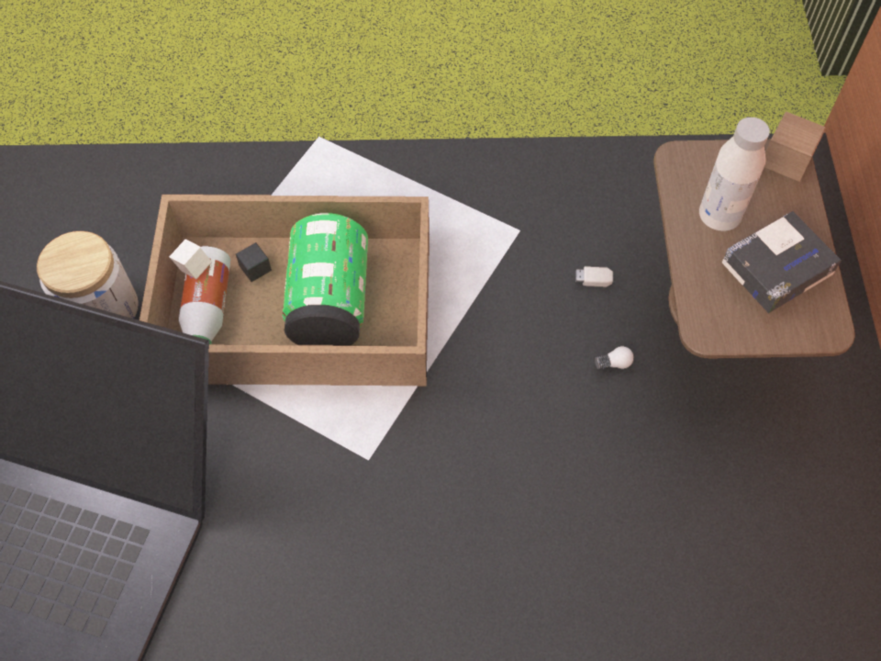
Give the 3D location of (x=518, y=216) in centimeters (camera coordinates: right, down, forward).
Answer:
(9.4, -13.7, 124.2)

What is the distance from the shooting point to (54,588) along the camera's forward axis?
101.1 cm

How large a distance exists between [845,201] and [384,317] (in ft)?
1.869

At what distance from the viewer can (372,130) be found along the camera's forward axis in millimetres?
2275

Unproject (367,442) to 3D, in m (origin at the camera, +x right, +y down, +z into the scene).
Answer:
(-0.077, 0.118, 1.099)

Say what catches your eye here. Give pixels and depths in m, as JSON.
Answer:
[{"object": "block", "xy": [253, 262], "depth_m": 1.175}, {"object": "box", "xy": [781, 262], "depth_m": 1.020}]

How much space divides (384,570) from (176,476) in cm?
22.6

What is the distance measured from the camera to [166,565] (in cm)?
102.3

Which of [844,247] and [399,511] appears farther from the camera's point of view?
[844,247]

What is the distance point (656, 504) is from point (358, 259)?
1.338 ft

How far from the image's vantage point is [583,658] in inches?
38.91

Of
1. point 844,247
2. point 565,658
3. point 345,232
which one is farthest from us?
point 844,247

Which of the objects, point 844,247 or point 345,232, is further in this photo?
point 844,247

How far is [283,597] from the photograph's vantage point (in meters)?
1.019

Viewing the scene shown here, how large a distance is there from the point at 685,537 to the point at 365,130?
1448mm

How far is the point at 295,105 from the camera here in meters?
2.312

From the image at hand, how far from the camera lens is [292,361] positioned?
42.67 inches

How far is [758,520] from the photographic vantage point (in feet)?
3.458
